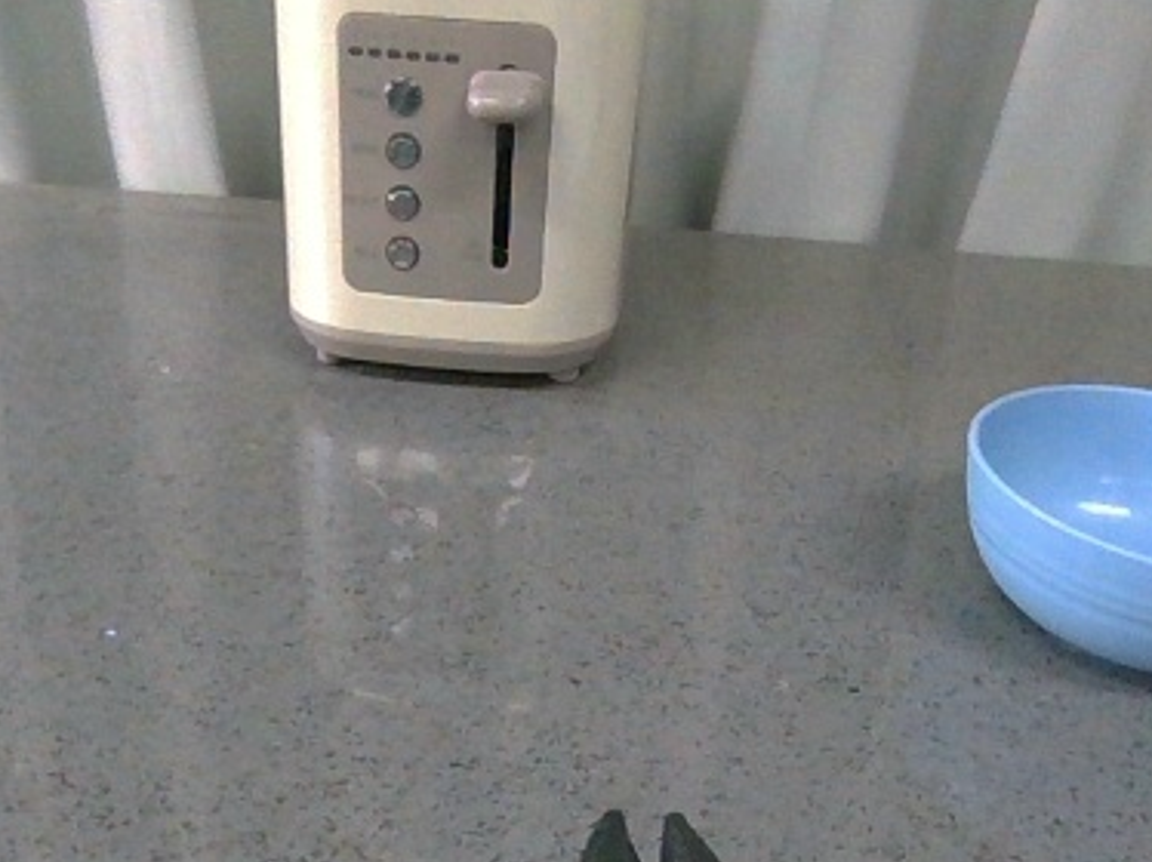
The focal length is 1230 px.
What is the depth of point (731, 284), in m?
0.703
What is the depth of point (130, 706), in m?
0.349
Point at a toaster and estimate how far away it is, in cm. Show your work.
Location: (460, 29)
Edge pixels: (280, 116), (631, 143)
Size in pixels = sqrt((631 - 280)^2 + (143 - 116)^2) = 352 px
True size ≈ 14.1 cm
Depth = focal length * true size / size in pixels = 1230 * 14.1 / 352 = 49.3 cm
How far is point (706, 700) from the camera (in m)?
0.362
